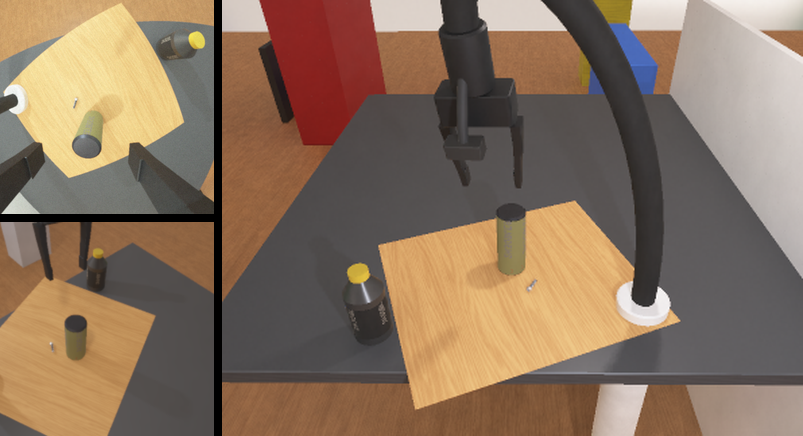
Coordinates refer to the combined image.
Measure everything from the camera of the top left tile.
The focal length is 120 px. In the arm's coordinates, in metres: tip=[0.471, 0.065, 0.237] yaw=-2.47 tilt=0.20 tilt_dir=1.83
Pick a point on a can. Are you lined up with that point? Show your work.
Can: at (89, 136)
Spot straight below the gripper: (99, 96)
Gap right in the image ≈ -0.009 m
Gap up in the image ≈ -0.037 m
Image right, in the arm's axes = (cos(yaw), sin(yaw)) = (cos(-2.47), sin(-2.47)) = (-0.783, -0.622)
Image up, in the arm's axes = (-sin(yaw), cos(yaw)) = (0.622, -0.783)
Move = gap right × image right + gap up × image up = -0.009 × (-0.783, -0.622) + (-0.037) × (0.622, -0.783) = (-0.016, 0.035) m
Target = tip + move = (0.471, 0.065) + (-0.016, 0.035) = (0.455, 0.100) m
Length of the move = √((-0.016)² + 0.035²) = 0.038 m
Lined up (within 0.02 m)? 0.038 ≥ 0.02, so no
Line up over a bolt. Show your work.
Bolt: at (76, 100)
Spot straight below the gripper: (99, 96)
Gap right in the image ≈ -0.058 m
Gap up in the image ≈ -0.007 m
Image right, in the arm's axes = (cos(yaw), sin(yaw)) = (cos(-2.47), sin(-2.47)) = (-0.783, -0.622)
Image up, in the arm's axes = (-sin(yaw), cos(yaw)) = (0.622, -0.783)
Move = gap right × image right + gap up × image up = -0.058 × (-0.783, -0.622) + (-0.007) × (0.622, -0.783) = (0.041, 0.042) m
Target = tip + move = (0.471, 0.065) + (0.041, 0.042) = (0.512, 0.107) m
Length of the move = √(0.041² + 0.042²) = 0.059 m
Already lined up (within 0.02 m)? 0.059 ≥ 0.02, so no
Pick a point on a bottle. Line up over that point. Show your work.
Bottle: at (179, 44)
Spot straight below the gripper: (99, 96)
Gap right in the image ≈ 0.155 m
Gap up in the image ≈ 0.122 m
Image right, in the arm's axes = (cos(yaw), sin(yaw)) = (cos(-2.47), sin(-2.47)) = (-0.783, -0.622)
Image up, in the arm's axes = (-sin(yaw), cos(yaw)) = (0.622, -0.783)
Move = gap right × image right + gap up × image up = 0.155 × (-0.783, -0.622) + 0.122 × (0.622, -0.783) = (-0.045, -0.192) m
Target = tip + move = (0.471, 0.065) + (-0.045, -0.192) = (0.426, -0.127) m
Length of the move = √((-0.045)² + (-0.192)²) = 0.197 m
Already lined up (within 0.02 m)? 0.197 ≥ 0.02, so no
